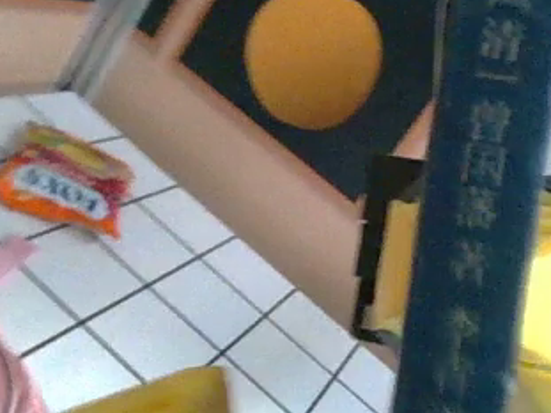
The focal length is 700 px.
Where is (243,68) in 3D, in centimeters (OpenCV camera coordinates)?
(-4.0, -18.0, 90.9)

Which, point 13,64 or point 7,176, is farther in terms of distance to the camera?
point 13,64

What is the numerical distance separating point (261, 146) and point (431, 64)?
0.805ft

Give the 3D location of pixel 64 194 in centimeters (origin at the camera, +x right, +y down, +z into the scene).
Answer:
(-20.4, -1.4, 71.2)

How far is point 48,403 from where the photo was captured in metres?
0.550

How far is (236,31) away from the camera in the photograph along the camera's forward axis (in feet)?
2.961

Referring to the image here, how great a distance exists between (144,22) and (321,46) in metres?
0.252

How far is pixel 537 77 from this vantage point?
0.219ft

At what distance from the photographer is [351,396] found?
0.760 m

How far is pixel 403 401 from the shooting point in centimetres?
7.3

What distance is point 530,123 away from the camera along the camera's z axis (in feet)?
0.221

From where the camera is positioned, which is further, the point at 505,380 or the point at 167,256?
the point at 167,256

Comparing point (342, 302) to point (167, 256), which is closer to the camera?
point (167, 256)

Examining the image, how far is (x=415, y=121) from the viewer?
83.8 centimetres

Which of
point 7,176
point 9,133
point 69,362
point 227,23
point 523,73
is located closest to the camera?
point 523,73

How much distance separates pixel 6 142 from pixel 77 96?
0.188 meters

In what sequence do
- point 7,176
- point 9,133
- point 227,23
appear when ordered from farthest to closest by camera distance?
1. point 227,23
2. point 9,133
3. point 7,176

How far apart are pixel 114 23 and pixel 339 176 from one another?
0.364 m

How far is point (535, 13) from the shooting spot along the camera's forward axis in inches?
2.60

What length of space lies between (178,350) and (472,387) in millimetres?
622

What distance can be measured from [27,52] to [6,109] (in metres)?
0.099

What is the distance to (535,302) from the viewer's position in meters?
0.154

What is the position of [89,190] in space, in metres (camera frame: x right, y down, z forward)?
(-0.186, -0.017, 0.732)
